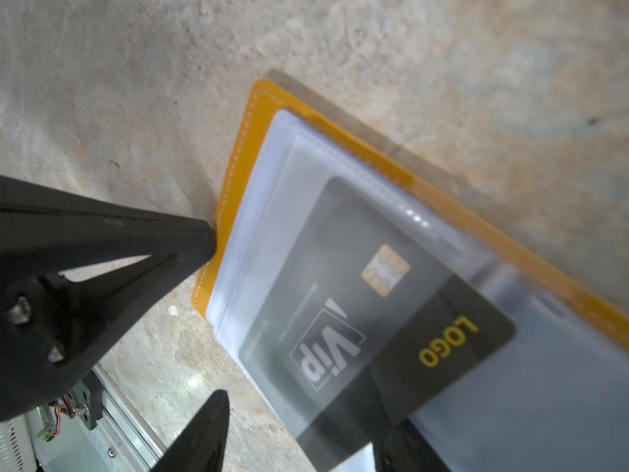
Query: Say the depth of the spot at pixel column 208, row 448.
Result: About 6.7 cm.
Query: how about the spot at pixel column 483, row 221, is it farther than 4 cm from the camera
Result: Yes.
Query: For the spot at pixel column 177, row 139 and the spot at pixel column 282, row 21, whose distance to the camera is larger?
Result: The spot at pixel column 177, row 139.
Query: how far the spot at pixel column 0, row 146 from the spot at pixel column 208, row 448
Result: About 33.1 cm.
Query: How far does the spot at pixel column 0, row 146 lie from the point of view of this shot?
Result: About 22.6 cm.
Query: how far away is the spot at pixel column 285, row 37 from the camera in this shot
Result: About 8.8 cm.
